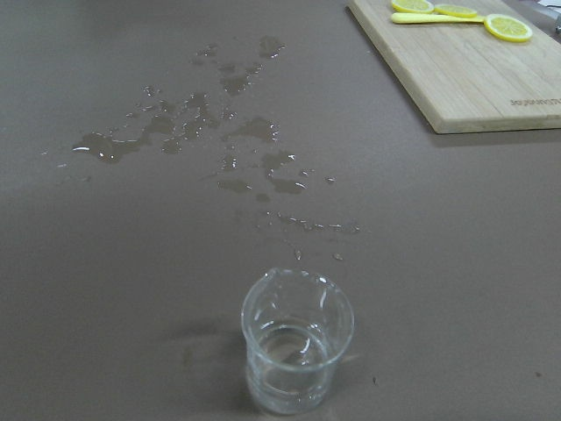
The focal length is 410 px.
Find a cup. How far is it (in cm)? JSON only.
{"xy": [296, 315], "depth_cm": 24.8}
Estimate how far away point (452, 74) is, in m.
0.443
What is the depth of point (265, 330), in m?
0.240
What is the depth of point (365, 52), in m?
0.505
